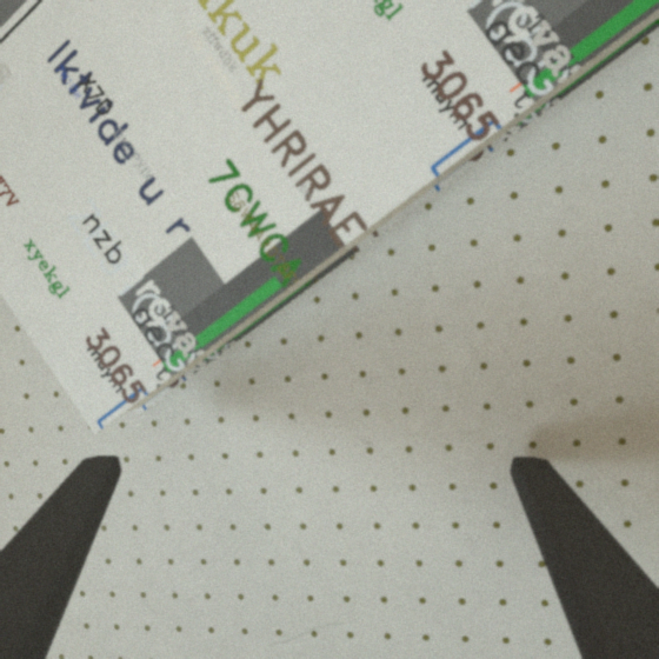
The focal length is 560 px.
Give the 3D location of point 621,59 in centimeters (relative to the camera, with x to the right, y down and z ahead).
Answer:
(6.0, -5.5, 11.5)

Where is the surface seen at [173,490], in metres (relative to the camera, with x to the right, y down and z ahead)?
(-0.040, 0.041, 0.145)

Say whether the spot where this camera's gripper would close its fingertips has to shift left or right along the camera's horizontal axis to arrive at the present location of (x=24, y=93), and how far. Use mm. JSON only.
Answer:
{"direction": "left", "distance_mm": 64}

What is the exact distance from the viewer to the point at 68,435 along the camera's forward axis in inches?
5.90

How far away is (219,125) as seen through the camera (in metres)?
0.11

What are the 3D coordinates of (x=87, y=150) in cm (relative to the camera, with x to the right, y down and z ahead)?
(-5.2, -3.8, 12.0)

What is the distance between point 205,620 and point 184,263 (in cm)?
9.4

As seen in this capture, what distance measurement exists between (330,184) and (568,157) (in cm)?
5.2

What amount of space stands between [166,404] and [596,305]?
0.10 metres

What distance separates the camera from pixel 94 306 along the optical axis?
123mm

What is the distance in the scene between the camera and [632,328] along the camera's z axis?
0.12m

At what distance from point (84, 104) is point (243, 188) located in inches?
1.58

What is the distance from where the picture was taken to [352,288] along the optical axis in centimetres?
13.1

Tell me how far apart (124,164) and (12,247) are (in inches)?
1.30

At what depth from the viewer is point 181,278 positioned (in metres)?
0.12

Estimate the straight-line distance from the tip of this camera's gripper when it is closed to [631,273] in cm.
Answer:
7.8

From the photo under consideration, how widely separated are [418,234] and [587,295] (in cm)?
3.9

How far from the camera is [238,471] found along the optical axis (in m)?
0.14

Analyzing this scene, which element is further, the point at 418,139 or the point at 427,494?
the point at 427,494

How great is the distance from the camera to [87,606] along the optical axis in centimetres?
15.3

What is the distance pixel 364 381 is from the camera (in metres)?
0.13

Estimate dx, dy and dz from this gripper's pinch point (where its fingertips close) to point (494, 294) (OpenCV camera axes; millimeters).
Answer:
(39, -37, 4)

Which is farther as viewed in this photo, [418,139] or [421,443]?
[421,443]
